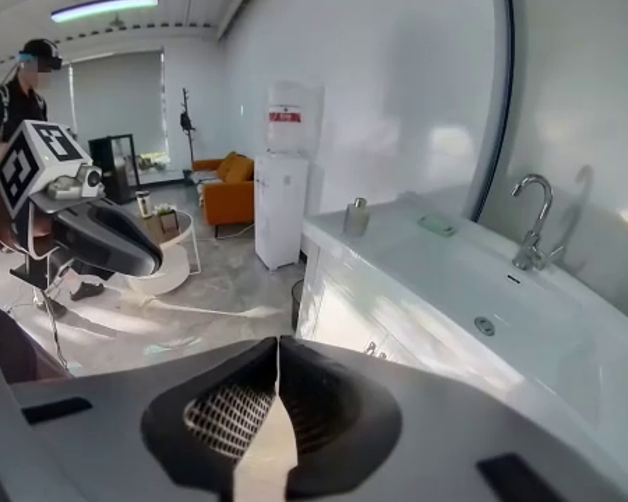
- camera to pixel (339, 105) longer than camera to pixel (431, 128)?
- Yes
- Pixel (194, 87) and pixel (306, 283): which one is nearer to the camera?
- Pixel (306, 283) is closer to the camera.
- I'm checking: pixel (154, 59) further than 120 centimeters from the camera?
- Yes
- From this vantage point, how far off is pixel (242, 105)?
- Looks like 228.6 centimeters.
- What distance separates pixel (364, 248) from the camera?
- It's about 52.7 centimeters away.
